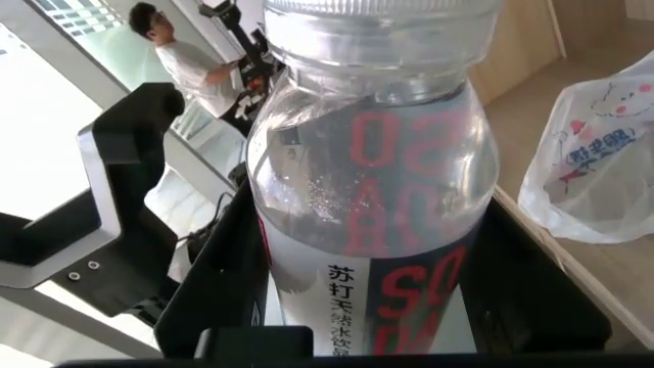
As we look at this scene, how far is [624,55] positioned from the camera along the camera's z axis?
71.9cm

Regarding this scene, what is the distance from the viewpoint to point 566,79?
778 mm

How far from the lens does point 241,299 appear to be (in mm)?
76

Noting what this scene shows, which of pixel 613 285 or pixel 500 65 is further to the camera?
pixel 500 65

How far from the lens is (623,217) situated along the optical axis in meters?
0.49

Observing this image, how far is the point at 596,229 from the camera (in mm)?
499

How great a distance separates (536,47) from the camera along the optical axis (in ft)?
2.53

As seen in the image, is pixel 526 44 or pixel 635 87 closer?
pixel 635 87

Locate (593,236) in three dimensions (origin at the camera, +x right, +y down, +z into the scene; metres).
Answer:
(0.389, 0.078, 0.477)

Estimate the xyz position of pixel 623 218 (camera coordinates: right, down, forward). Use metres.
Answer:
(0.443, 0.052, 0.487)

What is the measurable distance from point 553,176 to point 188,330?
63.4 centimetres

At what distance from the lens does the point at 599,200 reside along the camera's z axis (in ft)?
1.74

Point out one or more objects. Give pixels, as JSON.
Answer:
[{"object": "bottle", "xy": [378, 184]}]

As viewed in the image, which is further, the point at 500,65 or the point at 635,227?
the point at 500,65

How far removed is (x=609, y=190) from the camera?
1.743 feet

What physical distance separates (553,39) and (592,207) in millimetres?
449

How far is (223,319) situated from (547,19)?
936 mm

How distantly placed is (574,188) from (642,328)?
0.23 m
